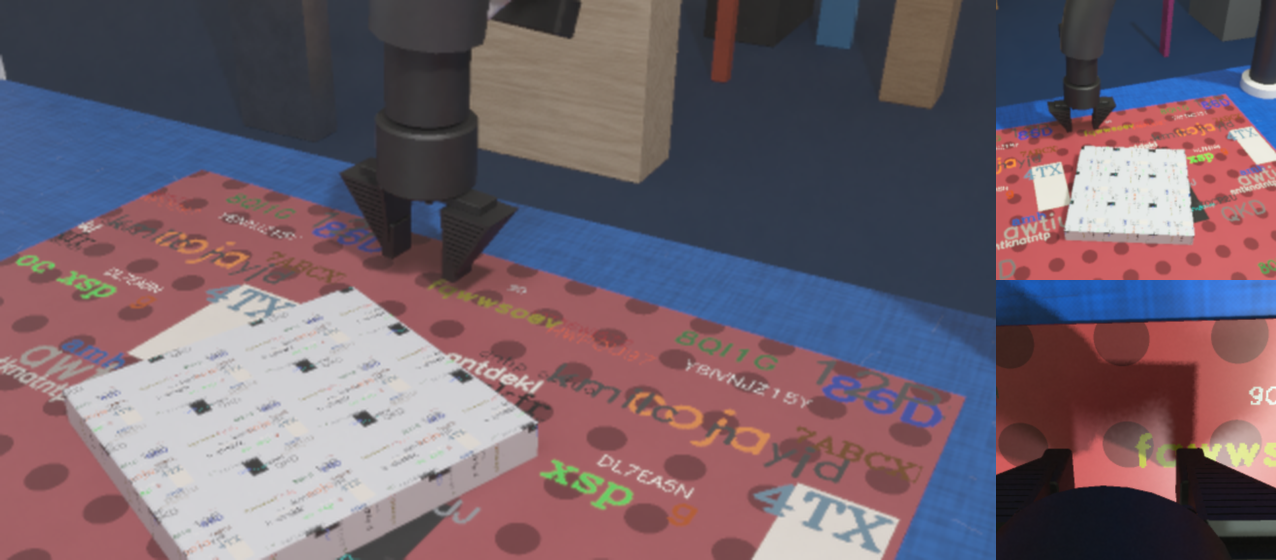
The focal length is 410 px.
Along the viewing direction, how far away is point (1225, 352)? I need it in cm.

13.9 cm

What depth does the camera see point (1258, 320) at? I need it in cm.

13.4 cm

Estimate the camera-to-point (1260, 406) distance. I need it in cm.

14.6 cm

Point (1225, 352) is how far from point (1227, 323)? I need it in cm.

1.0 cm

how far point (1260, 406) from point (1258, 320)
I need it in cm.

3.1 cm

